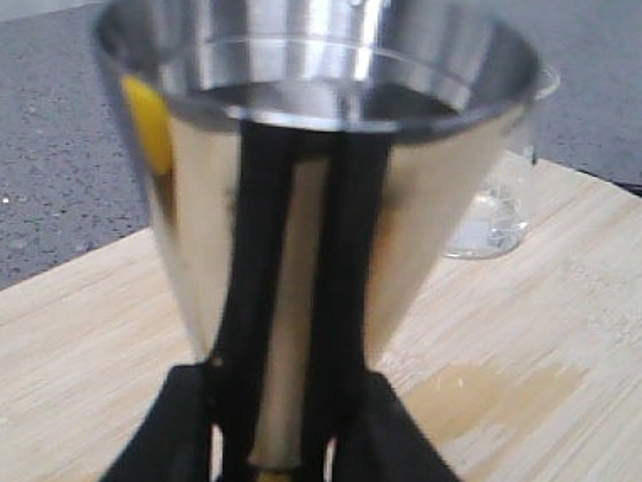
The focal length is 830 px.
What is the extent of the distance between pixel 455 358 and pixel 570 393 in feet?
0.103

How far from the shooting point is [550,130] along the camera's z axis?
432 millimetres

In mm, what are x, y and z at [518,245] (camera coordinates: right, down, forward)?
(69, 1, 295)

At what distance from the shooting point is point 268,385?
9.1cm

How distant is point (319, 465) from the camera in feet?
0.290

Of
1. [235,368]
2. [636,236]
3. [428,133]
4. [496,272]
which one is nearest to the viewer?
[428,133]

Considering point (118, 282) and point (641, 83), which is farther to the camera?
point (641, 83)

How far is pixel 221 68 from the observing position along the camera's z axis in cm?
10.3

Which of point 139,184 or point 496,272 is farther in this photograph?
point 496,272

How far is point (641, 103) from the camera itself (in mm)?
465

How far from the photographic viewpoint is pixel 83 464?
0.203 metres

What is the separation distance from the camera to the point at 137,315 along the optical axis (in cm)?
25.2

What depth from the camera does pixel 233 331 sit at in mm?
86

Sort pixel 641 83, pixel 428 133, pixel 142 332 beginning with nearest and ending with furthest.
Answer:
1. pixel 428 133
2. pixel 142 332
3. pixel 641 83

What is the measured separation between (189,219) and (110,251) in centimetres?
21.1

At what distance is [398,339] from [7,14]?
1.514ft

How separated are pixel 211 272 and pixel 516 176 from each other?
0.911 feet

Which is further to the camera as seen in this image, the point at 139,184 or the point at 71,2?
the point at 71,2

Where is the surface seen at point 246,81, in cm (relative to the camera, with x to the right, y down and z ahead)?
(-1.0, -2.0, 10.5)

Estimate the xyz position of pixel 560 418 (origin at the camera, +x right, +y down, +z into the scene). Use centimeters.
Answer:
(6.2, 4.6, 22.4)

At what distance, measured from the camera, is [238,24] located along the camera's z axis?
0.339 ft

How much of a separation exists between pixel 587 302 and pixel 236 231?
0.702 ft

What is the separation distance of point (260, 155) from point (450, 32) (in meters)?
0.041
